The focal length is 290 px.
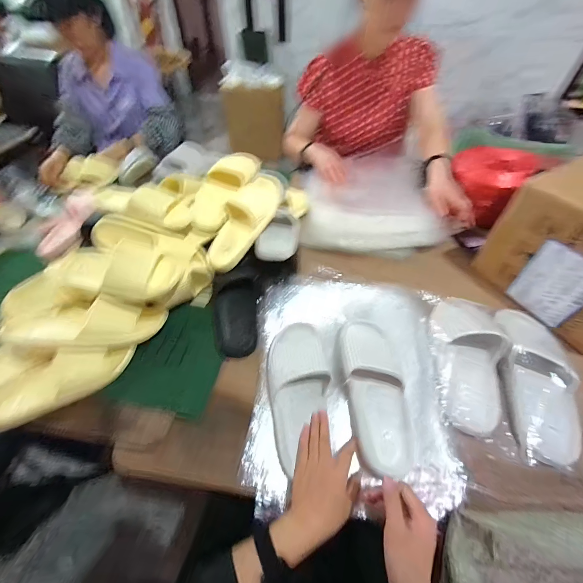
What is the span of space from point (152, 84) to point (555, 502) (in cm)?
156.2

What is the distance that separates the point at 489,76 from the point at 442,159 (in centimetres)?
199.0

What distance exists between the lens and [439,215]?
752 mm

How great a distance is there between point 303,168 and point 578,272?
0.772 m

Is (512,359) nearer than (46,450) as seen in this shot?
Yes

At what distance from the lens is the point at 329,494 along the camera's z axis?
0.408m

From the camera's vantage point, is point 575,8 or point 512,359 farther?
point 575,8

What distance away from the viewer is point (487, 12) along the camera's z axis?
1.802 metres

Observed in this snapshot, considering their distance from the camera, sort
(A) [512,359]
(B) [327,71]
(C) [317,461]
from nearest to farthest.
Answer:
(C) [317,461]
(A) [512,359]
(B) [327,71]

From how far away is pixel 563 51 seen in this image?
5.601 feet

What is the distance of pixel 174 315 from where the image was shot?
2.054 feet

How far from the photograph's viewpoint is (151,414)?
50.8 cm

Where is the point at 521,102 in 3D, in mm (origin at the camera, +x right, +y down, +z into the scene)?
(1314, -1082, 1630)

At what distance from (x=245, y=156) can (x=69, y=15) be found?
0.789 m

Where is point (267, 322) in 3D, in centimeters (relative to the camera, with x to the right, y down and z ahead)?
(-5.1, 6.3, 60.0)

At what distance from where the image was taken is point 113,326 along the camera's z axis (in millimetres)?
549

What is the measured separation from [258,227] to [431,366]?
45.9cm

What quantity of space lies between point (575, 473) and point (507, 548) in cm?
15.9

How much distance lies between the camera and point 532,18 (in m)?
1.724

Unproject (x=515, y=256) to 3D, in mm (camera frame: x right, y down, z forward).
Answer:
(461, -73, 589)

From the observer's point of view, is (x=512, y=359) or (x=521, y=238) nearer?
(x=512, y=359)

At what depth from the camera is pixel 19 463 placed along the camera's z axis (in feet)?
3.057

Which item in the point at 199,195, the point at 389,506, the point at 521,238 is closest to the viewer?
the point at 389,506
